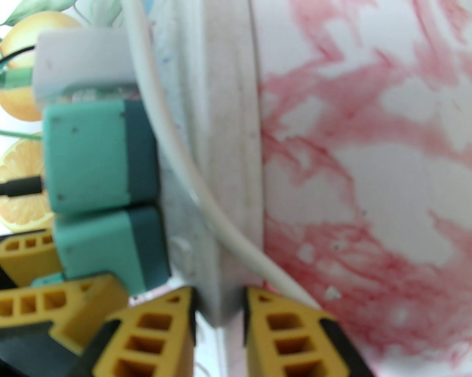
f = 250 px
**In this wrist-cam shot, should you move up or down to point straight at the teal plug?**
Direction: up.

**In this wrist-cam shot, should you move up or down to point straight at the white adapter?**
Direction: up.

**Advance the TCP 0.06 metres along its approach direction: would it remain short of the white adapter?**
No

**Looking down from my wrist, is the teal plug off to my left?**
Yes

**Could you work out how far sideways the hand must move to line up with the white adapter?**
Maybe 0.058 metres to the left.

